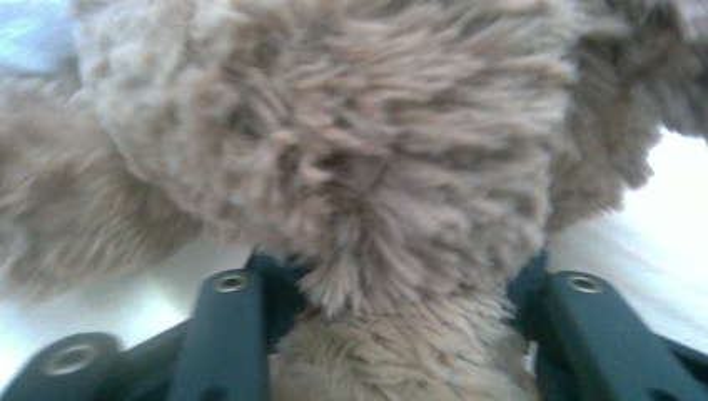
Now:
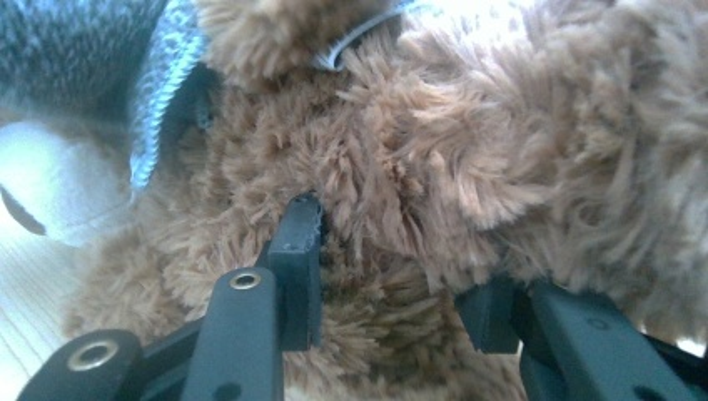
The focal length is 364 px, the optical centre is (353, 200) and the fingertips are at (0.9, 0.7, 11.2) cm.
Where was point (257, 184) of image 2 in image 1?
[423, 13]
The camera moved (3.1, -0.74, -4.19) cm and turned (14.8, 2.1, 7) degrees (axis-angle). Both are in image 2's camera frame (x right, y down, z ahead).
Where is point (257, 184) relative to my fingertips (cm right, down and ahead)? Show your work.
Same point in image 1: (423, 13)
Lens distortion: small
Without the rotation = (423, 13) rotated by (-14.8, -2.1, -7) degrees = (388, 115)
Shift in x = 388 − 257 = 131 px
Pixels from centre = 388 − 353 = 35 px
Depth = (focal length × move right − pixels from centre × move ahead) ÷ shift = (364 × 3.1 − 35 × (-4.19)) ÷ 131 = (1128.4 − (-146.65)) ÷ 131 = 1275.05 ÷ 131 = 9.7 cm
Right of the camera = (x − centre x) × depth ÷ focal length = (257 − 353) × 9.7 ÷ 364 = -2.6 cm
Down from the camera = (y − centre y) × depth ÷ focal length = (184 − 200) × 9.7 ÷ 364 = -0.4 cm
From the fingertips = (right, down, depth) − fingertips = (-2.6, -0.4, 9.7) − (0.9, 0.7, 11.2) = (-3.5, -1.1, -1.5) cm
Between the fingers? maybe
